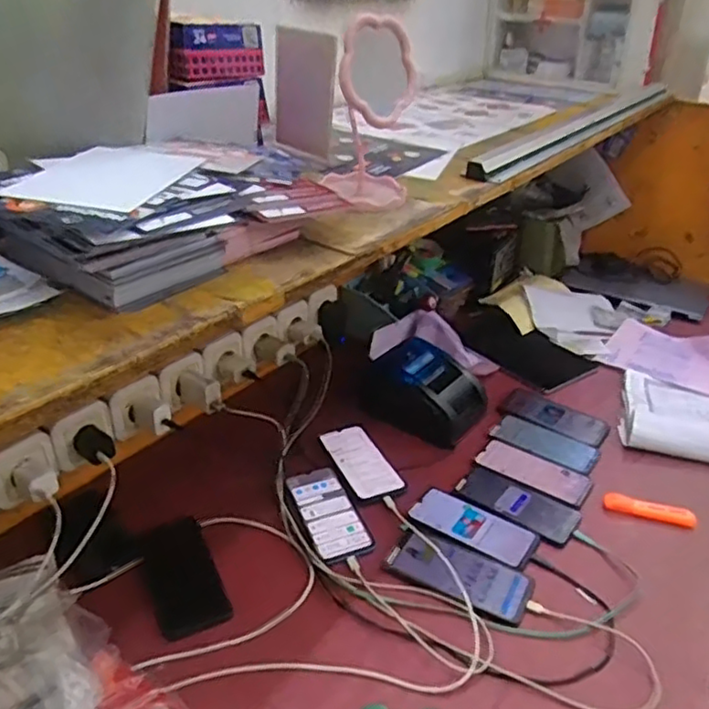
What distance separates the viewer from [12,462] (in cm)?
77.3

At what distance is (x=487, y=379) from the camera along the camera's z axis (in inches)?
44.80

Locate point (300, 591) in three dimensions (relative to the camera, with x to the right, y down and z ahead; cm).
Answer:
(-6.4, 27.8, 75.7)

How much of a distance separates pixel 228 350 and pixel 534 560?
0.55 meters

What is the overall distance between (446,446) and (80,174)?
0.68m

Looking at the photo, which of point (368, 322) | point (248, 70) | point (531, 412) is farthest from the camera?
point (368, 322)

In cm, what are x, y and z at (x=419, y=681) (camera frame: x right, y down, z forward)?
(6.8, 33.8, 66.8)

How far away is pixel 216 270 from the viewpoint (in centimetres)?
54.6

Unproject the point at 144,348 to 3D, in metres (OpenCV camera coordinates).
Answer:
(-0.140, -0.004, 0.430)

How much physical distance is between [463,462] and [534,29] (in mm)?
1126

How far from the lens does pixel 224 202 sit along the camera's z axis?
505 mm

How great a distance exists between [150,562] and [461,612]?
0.38m

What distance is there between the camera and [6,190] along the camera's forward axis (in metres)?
0.47

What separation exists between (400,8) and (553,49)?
0.45 metres

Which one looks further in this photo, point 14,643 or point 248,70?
point 248,70

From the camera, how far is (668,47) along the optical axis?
4.877ft

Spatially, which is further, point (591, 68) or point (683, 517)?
point (591, 68)

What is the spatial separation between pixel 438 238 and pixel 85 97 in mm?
919

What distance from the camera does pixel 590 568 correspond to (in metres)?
0.82

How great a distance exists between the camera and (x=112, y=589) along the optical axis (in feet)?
2.46

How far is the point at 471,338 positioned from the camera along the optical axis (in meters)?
1.43

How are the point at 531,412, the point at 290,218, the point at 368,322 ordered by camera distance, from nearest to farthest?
1. the point at 290,218
2. the point at 531,412
3. the point at 368,322

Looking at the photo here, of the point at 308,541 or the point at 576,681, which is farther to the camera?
the point at 308,541
